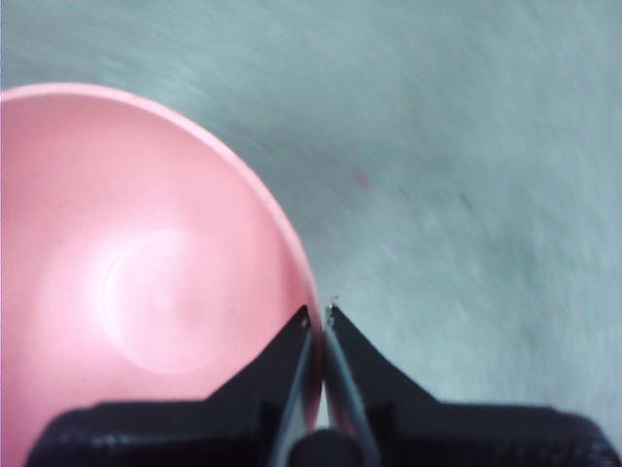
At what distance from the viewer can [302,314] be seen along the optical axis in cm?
12.0

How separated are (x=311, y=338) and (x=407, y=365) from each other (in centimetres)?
25.2

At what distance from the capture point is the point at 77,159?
168 mm

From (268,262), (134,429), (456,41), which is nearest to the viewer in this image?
(134,429)

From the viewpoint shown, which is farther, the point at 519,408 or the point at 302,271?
the point at 302,271

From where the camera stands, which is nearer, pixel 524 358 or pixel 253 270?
pixel 253 270

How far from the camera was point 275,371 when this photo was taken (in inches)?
3.55

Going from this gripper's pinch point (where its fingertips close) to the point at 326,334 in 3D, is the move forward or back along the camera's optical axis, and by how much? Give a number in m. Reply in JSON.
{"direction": "back", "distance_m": 0.023}

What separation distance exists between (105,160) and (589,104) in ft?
1.351

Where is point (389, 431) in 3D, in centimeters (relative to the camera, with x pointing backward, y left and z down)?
(-6.1, -1.0, 2.8)

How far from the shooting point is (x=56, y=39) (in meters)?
0.329

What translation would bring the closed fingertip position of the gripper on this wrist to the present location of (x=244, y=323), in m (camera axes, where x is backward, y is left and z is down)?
(-0.057, 0.032, 0.014)

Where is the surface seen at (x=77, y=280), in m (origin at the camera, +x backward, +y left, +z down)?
(-0.195, 0.107, 0.022)

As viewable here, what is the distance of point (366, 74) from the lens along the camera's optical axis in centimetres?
36.8

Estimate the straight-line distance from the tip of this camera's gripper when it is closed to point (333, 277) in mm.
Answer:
207

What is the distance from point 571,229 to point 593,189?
0.044m

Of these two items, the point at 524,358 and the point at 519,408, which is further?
the point at 524,358

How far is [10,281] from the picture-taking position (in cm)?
18.0

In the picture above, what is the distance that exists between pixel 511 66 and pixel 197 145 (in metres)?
0.335

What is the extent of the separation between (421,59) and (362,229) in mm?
158

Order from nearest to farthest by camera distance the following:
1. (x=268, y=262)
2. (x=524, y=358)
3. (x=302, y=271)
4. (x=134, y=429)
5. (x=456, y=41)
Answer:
1. (x=134, y=429)
2. (x=302, y=271)
3. (x=268, y=262)
4. (x=524, y=358)
5. (x=456, y=41)

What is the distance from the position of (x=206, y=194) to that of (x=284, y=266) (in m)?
0.046

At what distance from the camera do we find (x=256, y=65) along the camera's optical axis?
1.159 feet

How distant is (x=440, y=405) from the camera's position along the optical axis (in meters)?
0.059

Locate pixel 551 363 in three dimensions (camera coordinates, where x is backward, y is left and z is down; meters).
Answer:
(-0.359, -0.190, 0.107)

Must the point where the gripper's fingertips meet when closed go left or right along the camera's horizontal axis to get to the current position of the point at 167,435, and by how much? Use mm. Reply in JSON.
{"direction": "left", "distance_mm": 18}

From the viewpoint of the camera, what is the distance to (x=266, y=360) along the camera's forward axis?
0.310 feet
